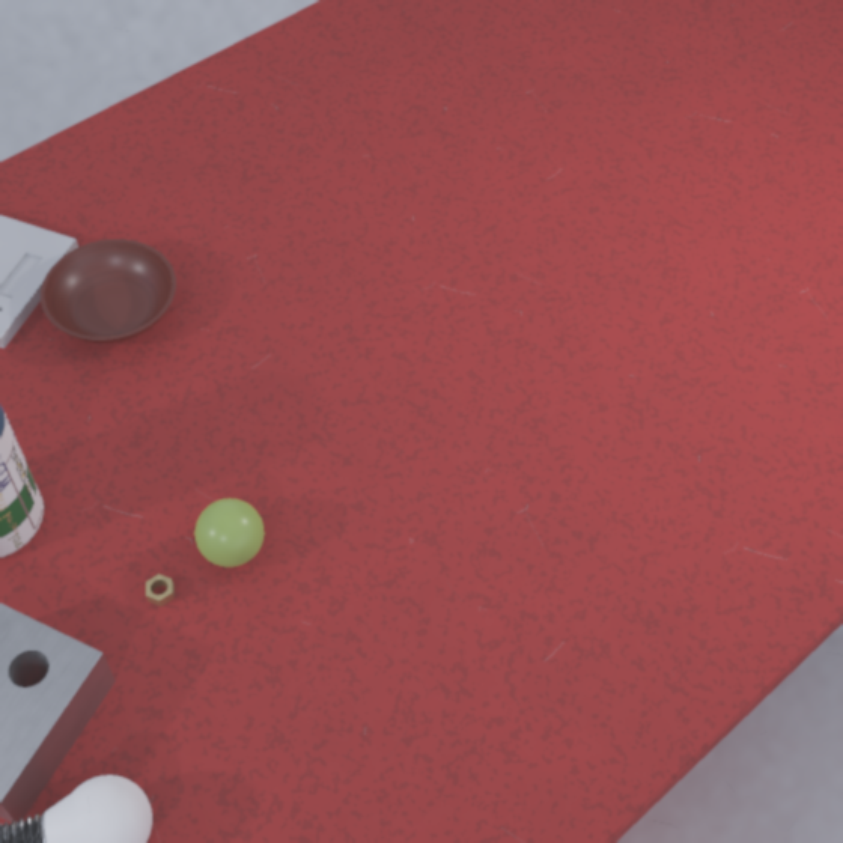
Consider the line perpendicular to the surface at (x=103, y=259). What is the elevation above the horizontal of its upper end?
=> approximately 38 deg
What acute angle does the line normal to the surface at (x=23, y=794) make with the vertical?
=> approximately 90 deg
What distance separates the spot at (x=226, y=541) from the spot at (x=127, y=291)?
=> approximately 252 mm
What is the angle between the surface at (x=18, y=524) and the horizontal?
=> approximately 90 deg
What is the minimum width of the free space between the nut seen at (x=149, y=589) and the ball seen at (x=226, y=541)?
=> approximately 25 mm
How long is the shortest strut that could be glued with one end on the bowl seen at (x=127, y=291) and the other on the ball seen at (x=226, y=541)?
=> approximately 155 mm
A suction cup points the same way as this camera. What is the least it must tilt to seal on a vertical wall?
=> approximately 55 deg
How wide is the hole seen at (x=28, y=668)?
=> approximately 23 mm
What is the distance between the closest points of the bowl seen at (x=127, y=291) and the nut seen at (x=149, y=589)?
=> approximately 183 mm
